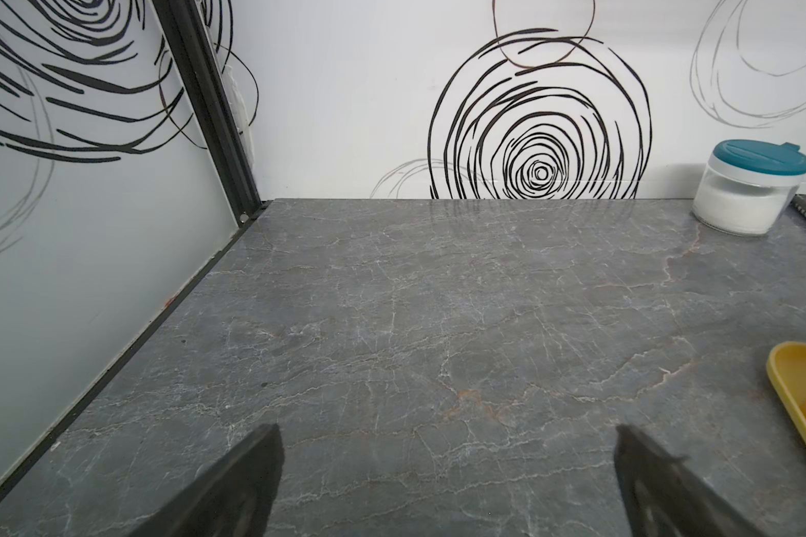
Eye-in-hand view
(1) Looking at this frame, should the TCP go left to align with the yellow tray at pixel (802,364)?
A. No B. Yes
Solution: A. No
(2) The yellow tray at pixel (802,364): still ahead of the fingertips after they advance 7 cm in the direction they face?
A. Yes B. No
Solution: A. Yes
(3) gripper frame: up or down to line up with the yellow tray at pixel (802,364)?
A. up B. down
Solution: B. down
